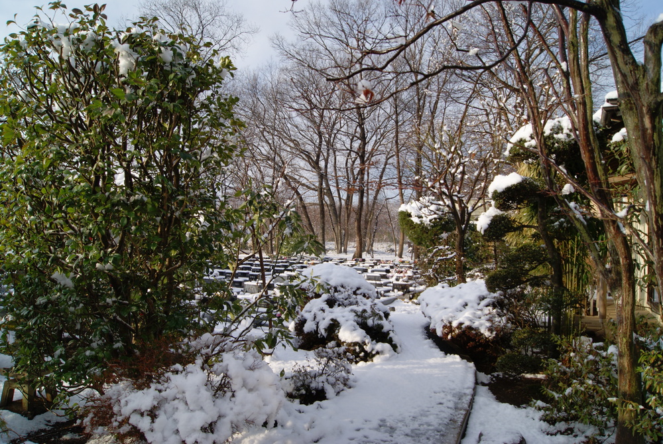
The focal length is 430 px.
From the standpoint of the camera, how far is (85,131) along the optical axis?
3.04 meters

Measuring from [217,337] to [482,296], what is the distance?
4342 mm

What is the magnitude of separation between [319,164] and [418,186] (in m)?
17.4

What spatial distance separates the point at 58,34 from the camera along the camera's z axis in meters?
2.90

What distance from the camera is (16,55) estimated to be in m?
2.92

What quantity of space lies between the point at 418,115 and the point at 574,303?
556 inches

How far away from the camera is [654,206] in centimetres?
248

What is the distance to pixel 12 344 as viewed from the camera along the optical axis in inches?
118

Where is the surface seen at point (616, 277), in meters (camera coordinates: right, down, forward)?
(2.20, 0.42, 3.29)

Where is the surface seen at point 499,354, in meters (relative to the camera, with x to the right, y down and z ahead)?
(2.25, 1.77, 5.74)

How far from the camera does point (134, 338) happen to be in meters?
3.21

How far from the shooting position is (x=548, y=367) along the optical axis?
4.28 metres

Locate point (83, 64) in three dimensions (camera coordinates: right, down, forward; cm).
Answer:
(-179, -114, 310)

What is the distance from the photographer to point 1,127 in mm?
2668

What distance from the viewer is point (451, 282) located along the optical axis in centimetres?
934

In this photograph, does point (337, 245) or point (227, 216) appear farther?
point (337, 245)

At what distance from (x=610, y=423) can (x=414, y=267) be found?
833 centimetres

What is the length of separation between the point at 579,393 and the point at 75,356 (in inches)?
155

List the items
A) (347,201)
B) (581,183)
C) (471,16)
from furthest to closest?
1. (347,201)
2. (471,16)
3. (581,183)

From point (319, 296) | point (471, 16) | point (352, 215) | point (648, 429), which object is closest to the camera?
point (648, 429)

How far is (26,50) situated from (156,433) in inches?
106

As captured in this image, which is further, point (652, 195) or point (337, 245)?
point (337, 245)

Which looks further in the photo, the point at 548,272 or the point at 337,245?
the point at 337,245
